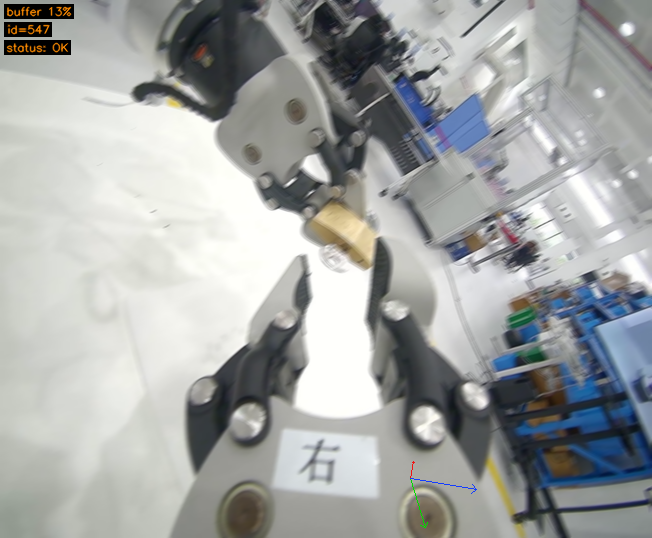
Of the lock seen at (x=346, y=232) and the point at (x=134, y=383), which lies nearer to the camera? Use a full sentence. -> In the depth comparison of the lock seen at (x=346, y=232) and the point at (x=134, y=383), the closer one is the lock seen at (x=346, y=232).
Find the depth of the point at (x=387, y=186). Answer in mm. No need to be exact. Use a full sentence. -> Relative to the camera, the point at (x=387, y=186) sits at a depth of 2747 mm.
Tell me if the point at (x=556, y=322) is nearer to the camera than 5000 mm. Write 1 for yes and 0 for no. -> 1
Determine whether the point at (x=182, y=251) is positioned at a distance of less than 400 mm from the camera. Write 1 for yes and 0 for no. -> 1
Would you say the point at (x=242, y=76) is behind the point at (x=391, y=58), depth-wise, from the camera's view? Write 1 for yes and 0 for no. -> 0
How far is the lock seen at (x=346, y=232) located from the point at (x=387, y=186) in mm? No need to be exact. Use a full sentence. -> The Euclidean distance from the lock seen at (x=346, y=232) to the point at (x=387, y=186) measures 2794 mm.
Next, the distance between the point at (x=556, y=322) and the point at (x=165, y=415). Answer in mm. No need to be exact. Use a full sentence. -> From the point at (x=556, y=322) to the point at (x=165, y=415) it is 3185 mm.
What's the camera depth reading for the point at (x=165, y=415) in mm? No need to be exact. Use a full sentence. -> The camera is separated from the point at (x=165, y=415) by 205 mm.
